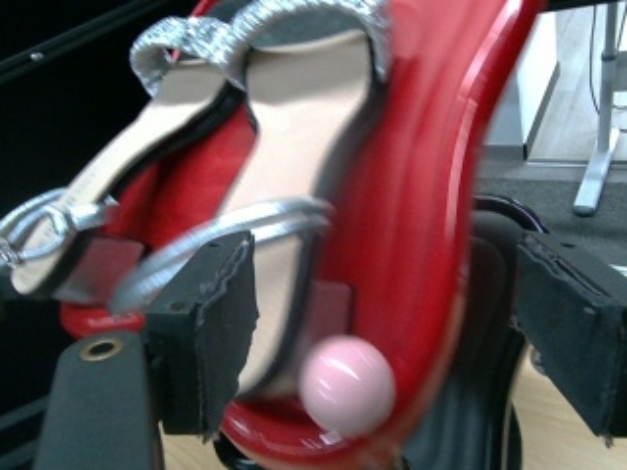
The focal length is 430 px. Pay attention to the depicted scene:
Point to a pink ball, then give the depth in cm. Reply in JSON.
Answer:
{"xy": [347, 384], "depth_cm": 13.9}

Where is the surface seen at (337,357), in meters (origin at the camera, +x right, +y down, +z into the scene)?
(0.009, 0.042, 0.144)

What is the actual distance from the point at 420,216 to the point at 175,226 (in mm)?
166

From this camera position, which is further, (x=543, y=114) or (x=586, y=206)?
(x=543, y=114)

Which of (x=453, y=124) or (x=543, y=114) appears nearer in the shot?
(x=453, y=124)

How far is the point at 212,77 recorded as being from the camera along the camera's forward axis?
28.4 cm

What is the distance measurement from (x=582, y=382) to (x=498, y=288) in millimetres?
263

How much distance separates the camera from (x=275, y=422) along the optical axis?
0.549 ft

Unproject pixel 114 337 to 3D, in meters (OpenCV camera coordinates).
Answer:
(-0.032, 0.016, 0.070)

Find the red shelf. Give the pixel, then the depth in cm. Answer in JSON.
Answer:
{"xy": [424, 196], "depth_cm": 18.1}

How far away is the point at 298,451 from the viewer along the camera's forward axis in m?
0.16

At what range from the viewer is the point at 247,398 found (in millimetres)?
169

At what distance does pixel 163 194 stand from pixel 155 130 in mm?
42

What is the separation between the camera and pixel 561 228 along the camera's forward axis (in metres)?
1.39

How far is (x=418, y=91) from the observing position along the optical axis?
0.675 ft

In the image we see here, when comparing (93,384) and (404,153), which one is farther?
(404,153)

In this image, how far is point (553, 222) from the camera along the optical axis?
141.9 cm

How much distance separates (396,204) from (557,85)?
229.0 cm

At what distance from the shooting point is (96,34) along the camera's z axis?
86.9cm
